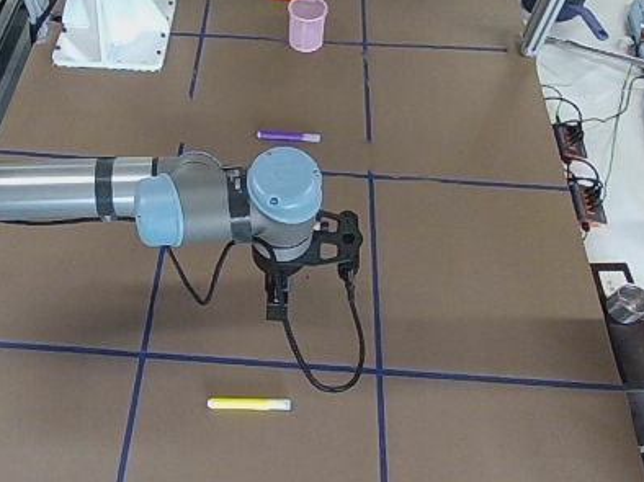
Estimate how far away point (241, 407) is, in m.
0.970
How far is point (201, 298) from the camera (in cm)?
109.0
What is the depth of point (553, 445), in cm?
94.3
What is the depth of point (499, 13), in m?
1.533
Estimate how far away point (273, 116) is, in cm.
133.8
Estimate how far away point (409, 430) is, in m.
0.955
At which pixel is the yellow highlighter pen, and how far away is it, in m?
(262, 404), 0.972 m
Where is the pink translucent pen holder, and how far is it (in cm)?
(306, 20), 139.1 cm
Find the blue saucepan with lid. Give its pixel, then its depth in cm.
(574, 5), 160.5 cm
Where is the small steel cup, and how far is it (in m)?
(628, 304), 1.092 m
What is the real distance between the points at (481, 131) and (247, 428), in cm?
79.5
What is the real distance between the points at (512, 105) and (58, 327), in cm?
105.8
